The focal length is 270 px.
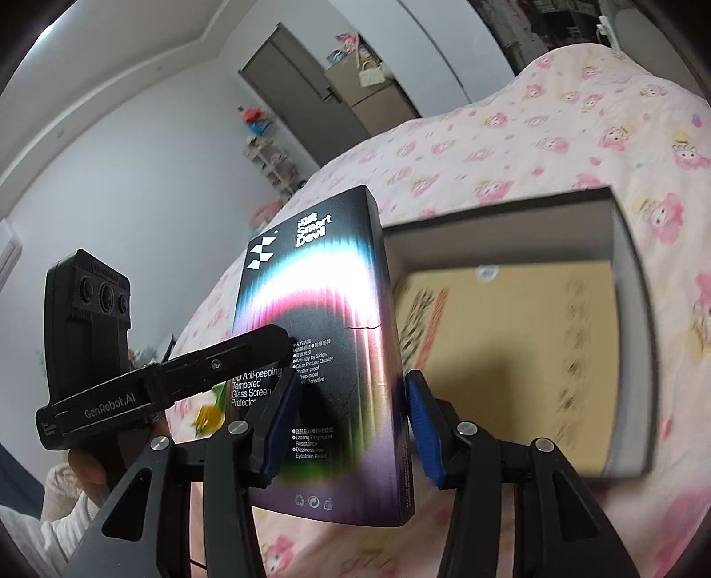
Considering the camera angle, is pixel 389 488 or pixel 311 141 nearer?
pixel 389 488

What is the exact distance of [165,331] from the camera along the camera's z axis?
189.6cm

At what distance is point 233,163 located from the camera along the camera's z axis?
222.3 cm

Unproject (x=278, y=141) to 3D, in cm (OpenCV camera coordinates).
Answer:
(-78.9, -175.6, 250.2)

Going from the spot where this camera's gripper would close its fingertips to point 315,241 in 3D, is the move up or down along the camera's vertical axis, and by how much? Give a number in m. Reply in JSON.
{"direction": "up", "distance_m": 0.069}

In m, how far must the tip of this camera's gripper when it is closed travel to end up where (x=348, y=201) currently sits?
0.090

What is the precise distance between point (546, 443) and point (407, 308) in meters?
0.273

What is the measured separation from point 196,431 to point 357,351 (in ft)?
1.542

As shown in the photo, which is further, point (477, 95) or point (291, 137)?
point (291, 137)

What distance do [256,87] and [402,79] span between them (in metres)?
1.832

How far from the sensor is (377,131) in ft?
6.181

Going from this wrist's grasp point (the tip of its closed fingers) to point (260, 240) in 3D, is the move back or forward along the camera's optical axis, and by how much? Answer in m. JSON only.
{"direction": "forward", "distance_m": 0.033}

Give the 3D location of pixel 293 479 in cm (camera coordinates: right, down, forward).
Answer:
(-2.6, 7.6, 10.0)

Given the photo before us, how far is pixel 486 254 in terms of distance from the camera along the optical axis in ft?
0.926

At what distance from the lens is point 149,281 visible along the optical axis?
1.808m

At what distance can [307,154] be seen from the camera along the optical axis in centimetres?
276.1

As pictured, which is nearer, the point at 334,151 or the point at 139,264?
the point at 139,264

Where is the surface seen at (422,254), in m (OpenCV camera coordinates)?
(0.090, -0.063, 0.337)

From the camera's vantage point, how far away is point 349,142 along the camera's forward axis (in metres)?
2.471

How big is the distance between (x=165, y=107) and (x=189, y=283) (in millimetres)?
1808

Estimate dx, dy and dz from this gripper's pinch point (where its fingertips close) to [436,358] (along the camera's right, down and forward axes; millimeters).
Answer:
(83, 17, 133)

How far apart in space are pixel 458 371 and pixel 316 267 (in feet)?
0.581

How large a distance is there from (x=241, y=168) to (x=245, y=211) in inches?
17.86

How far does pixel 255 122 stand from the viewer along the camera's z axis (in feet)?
7.423

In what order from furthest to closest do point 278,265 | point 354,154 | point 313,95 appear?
1. point 313,95
2. point 354,154
3. point 278,265

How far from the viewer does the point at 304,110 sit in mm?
2298

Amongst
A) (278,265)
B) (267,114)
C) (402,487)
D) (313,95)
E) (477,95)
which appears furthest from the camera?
(267,114)
